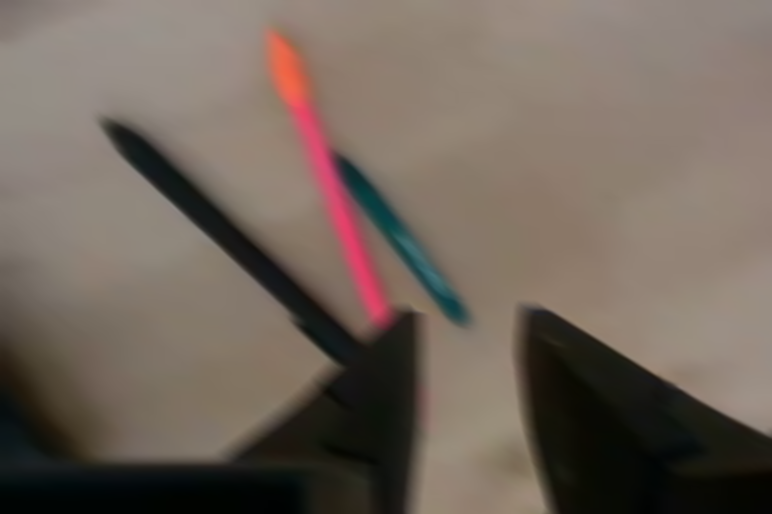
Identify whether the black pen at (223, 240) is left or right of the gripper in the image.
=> left
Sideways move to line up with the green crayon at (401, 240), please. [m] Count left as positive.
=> +0.015
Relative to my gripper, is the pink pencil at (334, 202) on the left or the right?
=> left
